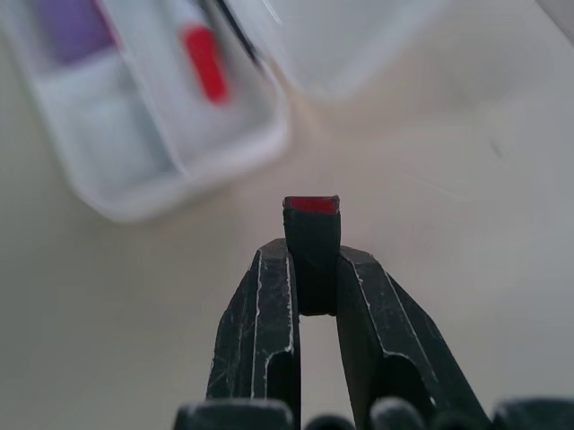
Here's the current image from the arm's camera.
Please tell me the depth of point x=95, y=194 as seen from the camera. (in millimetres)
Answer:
144 mm.
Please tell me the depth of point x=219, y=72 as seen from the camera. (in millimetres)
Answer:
147 mm.
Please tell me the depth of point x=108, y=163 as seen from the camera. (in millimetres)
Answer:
146 mm.
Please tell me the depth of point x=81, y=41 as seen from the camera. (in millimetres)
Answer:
156 mm.
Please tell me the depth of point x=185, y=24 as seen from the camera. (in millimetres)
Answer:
150 mm.
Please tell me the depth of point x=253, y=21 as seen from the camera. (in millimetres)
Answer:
157 mm.
